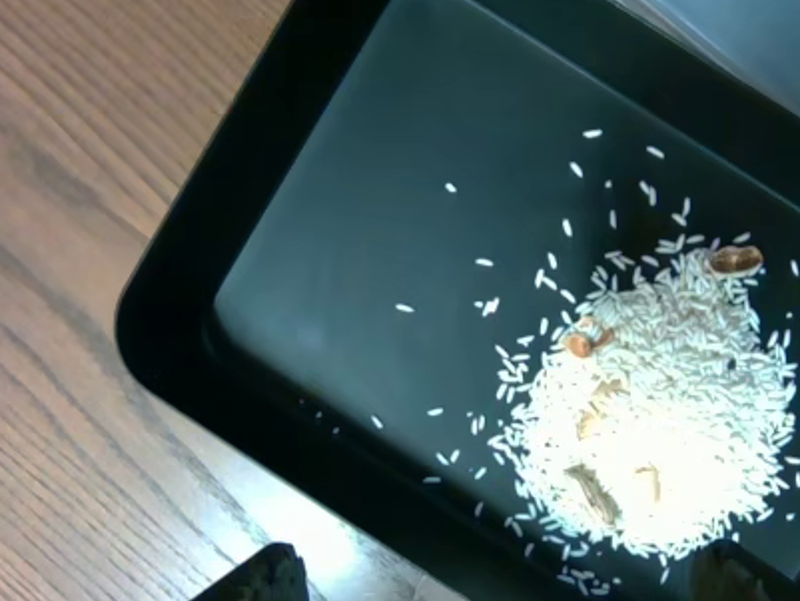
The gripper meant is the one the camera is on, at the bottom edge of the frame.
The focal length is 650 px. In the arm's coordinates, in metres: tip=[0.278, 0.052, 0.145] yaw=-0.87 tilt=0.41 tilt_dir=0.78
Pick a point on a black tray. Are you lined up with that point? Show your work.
Black tray: pixel (318, 232)
Spot straight below the gripper: (503, 416)
Gap right in the image ≈ -0.073 m
Gap up in the image ≈ 0.069 m
Image right, in the arm's axes = (cos(yaw), sin(yaw)) = (cos(-0.87), sin(-0.87)) = (0.645, -0.764)
Image up, in the arm's axes = (-sin(yaw), cos(yaw)) = (0.764, 0.645)
Move = gap right × image right + gap up × image up = -0.073 × (0.645, -0.764) + 0.069 × (0.764, 0.645) = (0.006, 0.100) m
New position = tip + move = (0.278, 0.052) + (0.006, 0.100) = (0.284, 0.152) m
Distance to move = √(0.006² + 0.100²) = 0.100 m
Lined up (within 0.02 m)? 0.100 ≥ 0.02, so no
